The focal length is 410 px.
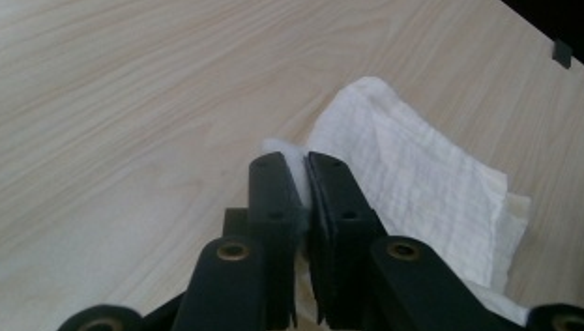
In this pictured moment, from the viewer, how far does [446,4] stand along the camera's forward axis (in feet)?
1.362

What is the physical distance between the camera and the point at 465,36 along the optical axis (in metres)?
0.398

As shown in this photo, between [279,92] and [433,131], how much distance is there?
107mm

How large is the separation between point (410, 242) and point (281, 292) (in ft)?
0.083

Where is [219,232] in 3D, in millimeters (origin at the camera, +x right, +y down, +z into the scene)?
(-35, 33, 196)

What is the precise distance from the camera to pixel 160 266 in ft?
0.580

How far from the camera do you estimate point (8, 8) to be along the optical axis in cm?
20.9

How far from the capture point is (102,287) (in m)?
0.163

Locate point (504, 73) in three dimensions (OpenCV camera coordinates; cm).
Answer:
(19.4, -8.5, 39.0)

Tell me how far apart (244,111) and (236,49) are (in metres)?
0.050

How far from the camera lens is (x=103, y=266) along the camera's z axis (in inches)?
6.57

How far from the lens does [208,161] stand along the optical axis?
0.214 metres

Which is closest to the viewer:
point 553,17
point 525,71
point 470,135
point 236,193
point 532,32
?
point 236,193

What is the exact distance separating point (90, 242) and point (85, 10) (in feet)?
0.473

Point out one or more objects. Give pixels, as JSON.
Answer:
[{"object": "cloth", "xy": [412, 184]}]

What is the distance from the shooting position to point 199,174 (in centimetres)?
20.8

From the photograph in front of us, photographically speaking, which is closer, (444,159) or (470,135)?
(444,159)

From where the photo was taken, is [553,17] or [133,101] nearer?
[133,101]
